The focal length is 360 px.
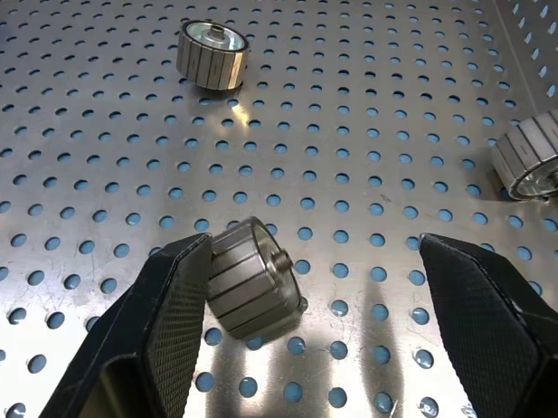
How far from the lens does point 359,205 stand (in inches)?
6.37

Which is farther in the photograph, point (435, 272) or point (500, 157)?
point (500, 157)

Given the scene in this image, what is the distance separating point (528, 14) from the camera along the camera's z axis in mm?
223

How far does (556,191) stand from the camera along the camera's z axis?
0.525 feet

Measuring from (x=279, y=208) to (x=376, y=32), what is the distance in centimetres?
15.0

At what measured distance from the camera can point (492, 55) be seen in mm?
220

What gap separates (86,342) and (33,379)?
0.091 m

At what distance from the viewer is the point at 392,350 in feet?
0.426

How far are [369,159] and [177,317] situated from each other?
13.2 centimetres

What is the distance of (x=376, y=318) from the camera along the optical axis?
5.34 inches

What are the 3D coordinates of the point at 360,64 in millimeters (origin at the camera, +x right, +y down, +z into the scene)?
(49, -87, 214)

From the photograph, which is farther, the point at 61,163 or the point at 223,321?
the point at 61,163

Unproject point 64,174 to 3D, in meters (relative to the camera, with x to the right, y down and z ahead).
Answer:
(-0.105, -0.017, 0.170)

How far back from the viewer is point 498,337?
0.219ft

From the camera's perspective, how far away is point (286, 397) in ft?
0.398

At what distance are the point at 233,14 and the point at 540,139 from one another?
19.9 centimetres

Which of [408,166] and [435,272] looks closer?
[435,272]

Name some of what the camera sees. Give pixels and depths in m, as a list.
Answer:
- metal rollers (251, 277): 0.112 m
